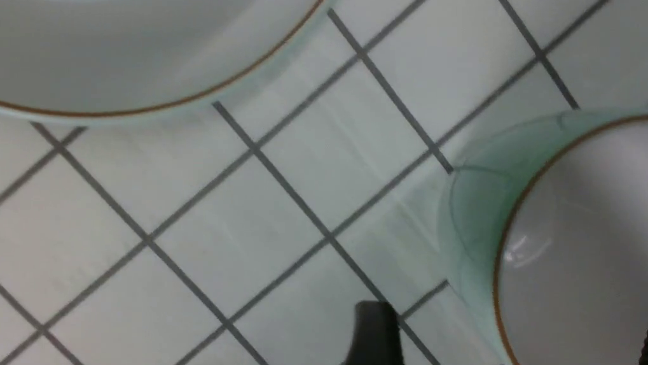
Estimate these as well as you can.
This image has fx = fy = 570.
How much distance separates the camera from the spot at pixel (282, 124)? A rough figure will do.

7 inches.

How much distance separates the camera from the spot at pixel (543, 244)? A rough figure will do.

8 inches.

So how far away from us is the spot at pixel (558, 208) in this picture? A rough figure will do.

8 inches.

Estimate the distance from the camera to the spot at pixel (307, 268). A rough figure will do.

8 inches.

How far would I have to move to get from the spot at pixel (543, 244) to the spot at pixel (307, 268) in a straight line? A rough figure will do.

3 inches.

